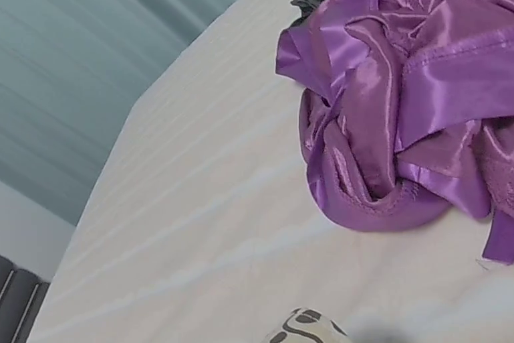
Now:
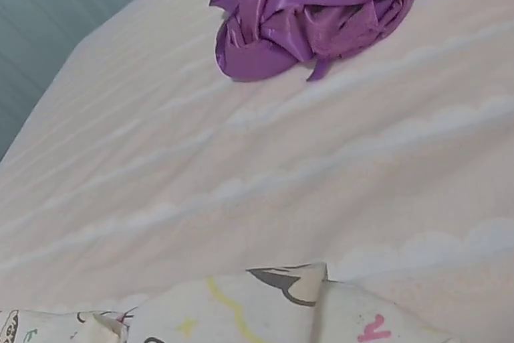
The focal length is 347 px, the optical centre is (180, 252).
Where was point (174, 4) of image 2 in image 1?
[229, 59]
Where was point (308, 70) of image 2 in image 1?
[480, 229]
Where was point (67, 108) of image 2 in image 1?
[123, 203]
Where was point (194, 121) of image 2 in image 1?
[285, 303]
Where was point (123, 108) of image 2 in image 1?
[183, 233]
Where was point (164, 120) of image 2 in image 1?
[238, 282]
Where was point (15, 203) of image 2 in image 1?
[71, 339]
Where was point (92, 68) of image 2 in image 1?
[147, 147]
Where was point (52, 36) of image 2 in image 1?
[108, 98]
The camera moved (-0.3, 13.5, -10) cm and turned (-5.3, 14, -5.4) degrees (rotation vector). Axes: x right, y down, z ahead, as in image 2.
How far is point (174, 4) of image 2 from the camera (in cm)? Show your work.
Match in image 1: (229, 59)
Lens distortion: too large to triangulate
Depth ≈ 64.9 cm
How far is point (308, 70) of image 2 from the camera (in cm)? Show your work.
Match in image 1: (480, 229)
Lens distortion: too large to triangulate
Depth ≈ 25.2 cm
